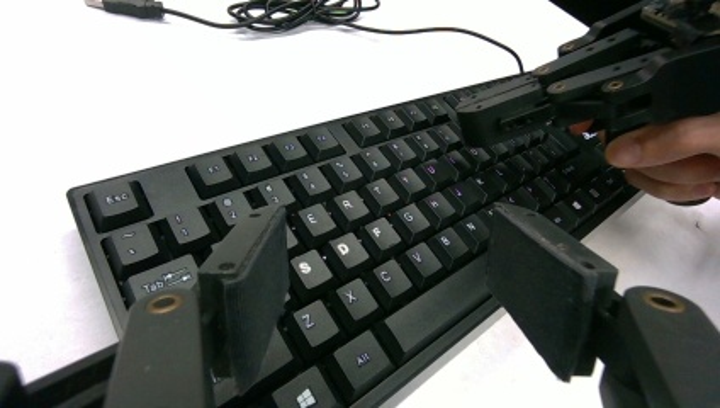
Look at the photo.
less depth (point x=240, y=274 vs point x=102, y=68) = point x=240, y=274
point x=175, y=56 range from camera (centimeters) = 23
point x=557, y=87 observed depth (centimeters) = 18
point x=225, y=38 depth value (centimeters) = 26
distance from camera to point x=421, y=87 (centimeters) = 29
